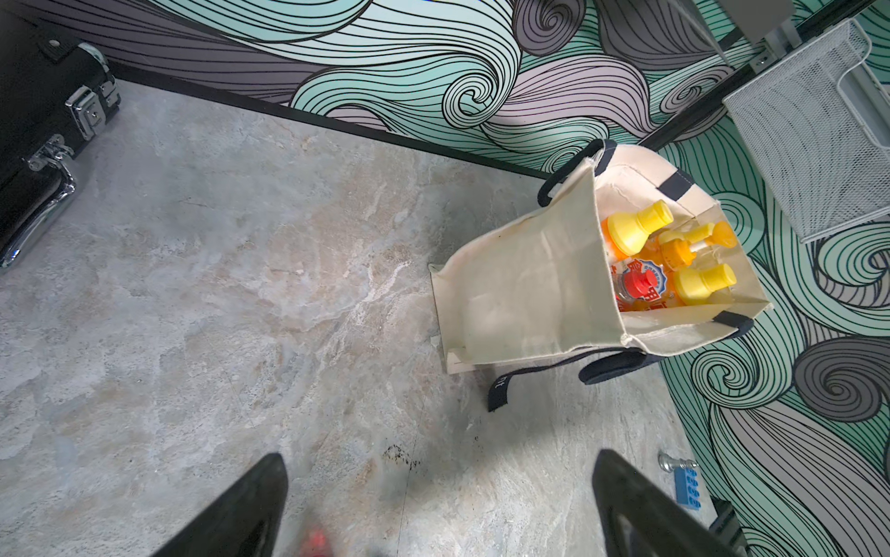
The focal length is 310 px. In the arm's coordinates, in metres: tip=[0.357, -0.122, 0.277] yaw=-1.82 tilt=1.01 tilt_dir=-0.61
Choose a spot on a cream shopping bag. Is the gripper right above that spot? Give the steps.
Cream shopping bag: at (530, 289)
Going straight down, the gripper lands at: (304, 450)
Error right in the picture: about 0.160 m
Error up in the picture: about 0.132 m
Picture right, in the arm's axes = (cos(yaw), sin(yaw)) = (cos(-1.82), sin(-1.82)) = (-0.247, -0.969)
Picture up, in the arm's axes = (-sin(yaw), cos(yaw)) = (0.969, -0.247)
Move = error right * picture right + error up * picture up = 0.160 * (-0.247, -0.969) + 0.132 * (0.969, -0.247) = (0.088, -0.188) m
New position = tip + move = (0.357, -0.122) + (0.088, -0.188) = (0.445, -0.310) m
Length of the move = sqrt(0.088^2 + (-0.188)^2) = 0.208 m
Lined up (within 0.02 m)? 0.208 >= 0.02, so no
